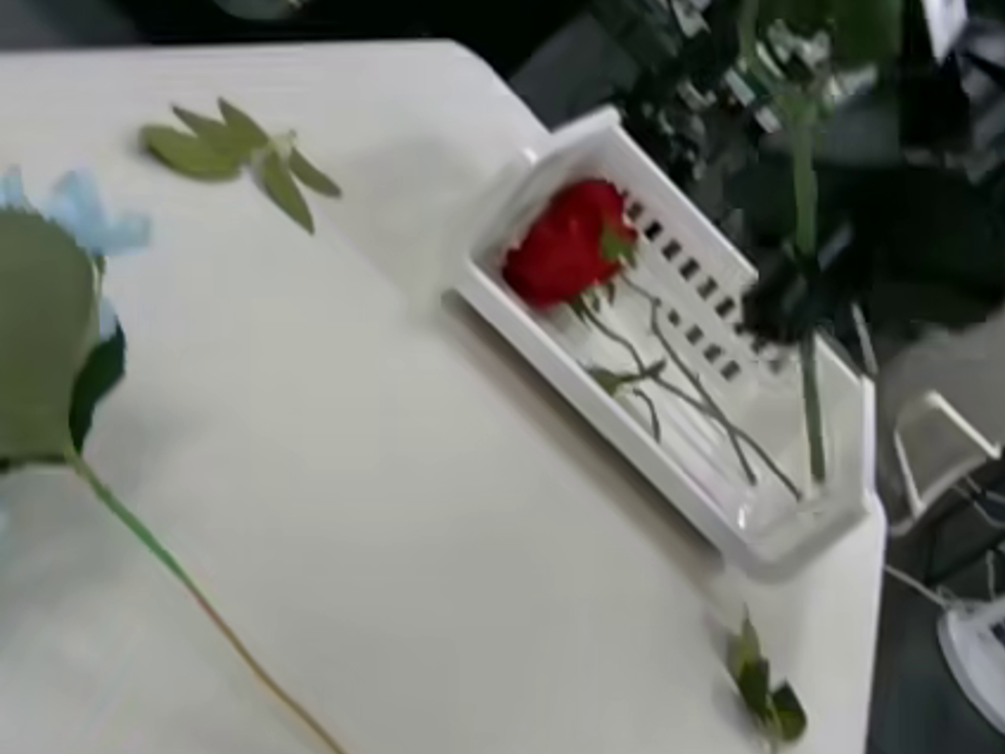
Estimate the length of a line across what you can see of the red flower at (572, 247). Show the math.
Real size: about 7.4 cm
Endpoints: (540, 216), (606, 281)
Size in pixels = sqrt((606 - 540)^2 + (281 - 216)^2) = 93 px
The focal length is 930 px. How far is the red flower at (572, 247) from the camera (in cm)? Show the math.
Depth = focal length * real size / size in pixels = 930 * 7.4 / 93 = 74.0 cm
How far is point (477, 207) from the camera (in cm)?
66.6
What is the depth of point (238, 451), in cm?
47.7
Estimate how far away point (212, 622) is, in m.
0.409
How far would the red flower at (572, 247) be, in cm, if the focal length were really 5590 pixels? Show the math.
Depth = focal length * real size / size in pixels = 5590 * 7.4 / 93 = 444.8 cm
